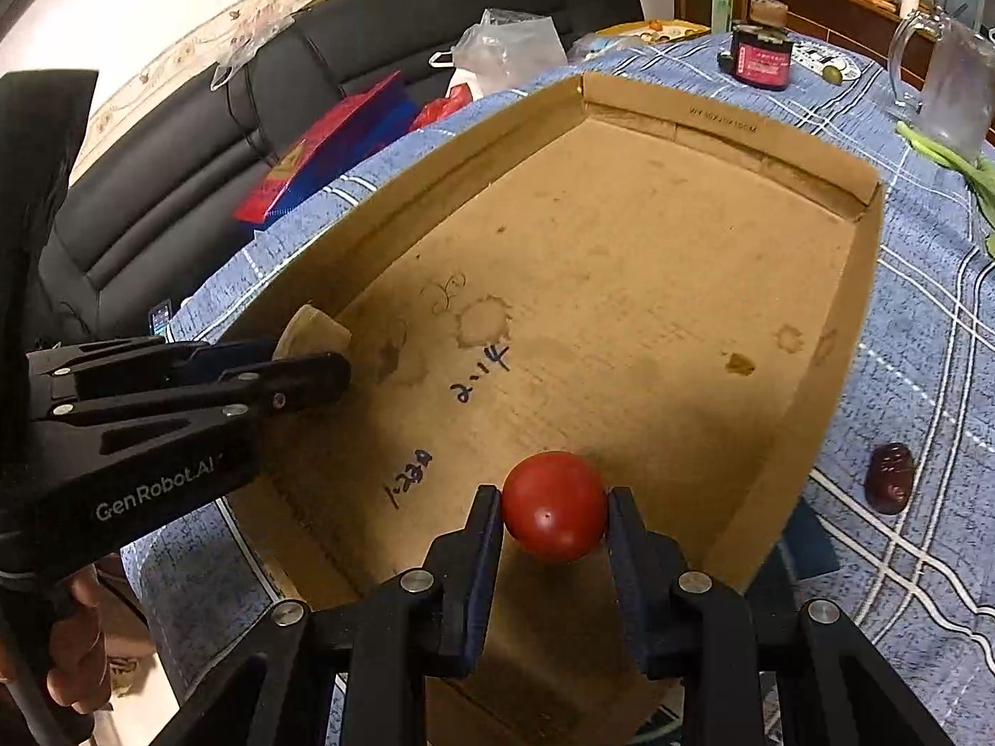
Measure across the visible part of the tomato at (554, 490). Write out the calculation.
Real span ≈ 3.0 cm
Edge pixels: (554, 451), (554, 561)
Span in pixels = 561 - 451 = 110 px
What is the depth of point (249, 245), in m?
0.227
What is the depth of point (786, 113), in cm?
26.2
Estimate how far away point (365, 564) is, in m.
0.134
